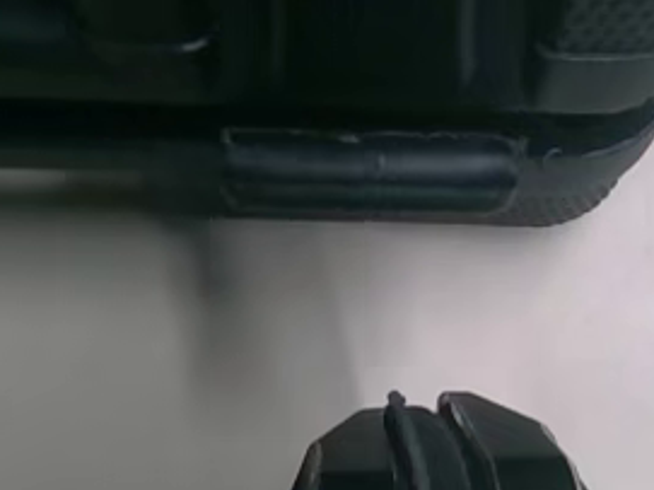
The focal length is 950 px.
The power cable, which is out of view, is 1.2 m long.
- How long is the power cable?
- 1.2 m long
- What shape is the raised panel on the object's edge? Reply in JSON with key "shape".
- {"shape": "rectangular"}
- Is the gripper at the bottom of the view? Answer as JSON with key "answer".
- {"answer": "yes"}
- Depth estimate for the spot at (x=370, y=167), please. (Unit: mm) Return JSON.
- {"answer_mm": 102}
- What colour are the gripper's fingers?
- The gripper's fingers are black.
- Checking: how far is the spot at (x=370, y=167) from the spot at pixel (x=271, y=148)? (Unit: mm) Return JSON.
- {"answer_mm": 11}
